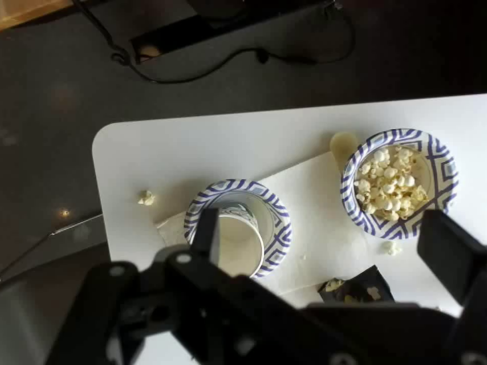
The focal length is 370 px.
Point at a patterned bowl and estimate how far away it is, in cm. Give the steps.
Location: (439, 178)
Edges: (351, 219), (444, 145)
Apparent size = sqrt((444 - 351)^2 + (219 - 145)^2) = 119 px
True size: about 15.2 cm
Depth = focal length * true size / apparent size = 370 * 15.2 / 119 = 47.3 cm
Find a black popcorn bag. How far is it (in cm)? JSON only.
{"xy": [364, 289], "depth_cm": 50.1}
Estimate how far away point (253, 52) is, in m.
1.262
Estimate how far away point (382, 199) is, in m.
0.504
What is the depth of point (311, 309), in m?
0.099
